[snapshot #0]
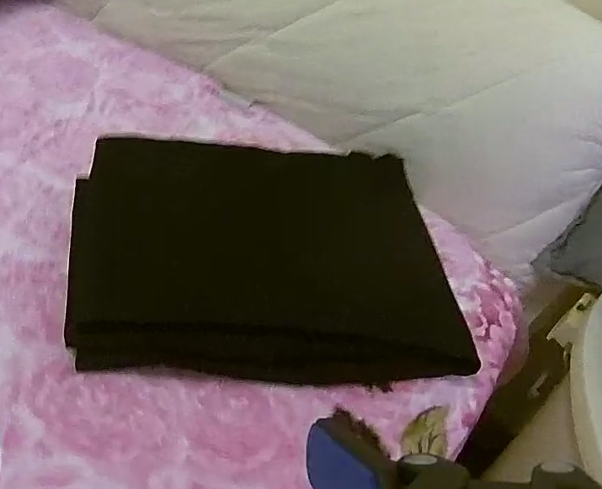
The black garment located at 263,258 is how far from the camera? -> 57 cm
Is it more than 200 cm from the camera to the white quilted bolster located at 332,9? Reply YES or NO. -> NO
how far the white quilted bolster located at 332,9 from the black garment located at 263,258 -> 34 cm
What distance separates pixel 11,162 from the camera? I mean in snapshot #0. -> 63 cm
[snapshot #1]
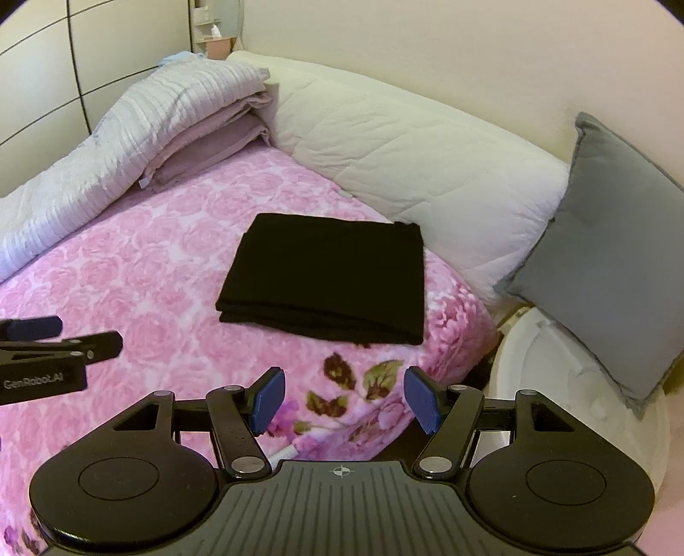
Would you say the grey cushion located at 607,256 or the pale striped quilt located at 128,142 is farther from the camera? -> The pale striped quilt
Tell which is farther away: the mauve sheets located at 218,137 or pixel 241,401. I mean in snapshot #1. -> The mauve sheets located at 218,137
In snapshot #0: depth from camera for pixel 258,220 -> 60 cm
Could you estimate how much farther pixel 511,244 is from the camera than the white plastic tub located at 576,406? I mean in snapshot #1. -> 12 cm
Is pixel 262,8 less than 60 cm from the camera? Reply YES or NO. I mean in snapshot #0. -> NO
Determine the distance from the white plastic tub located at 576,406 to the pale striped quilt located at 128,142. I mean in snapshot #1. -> 120 cm
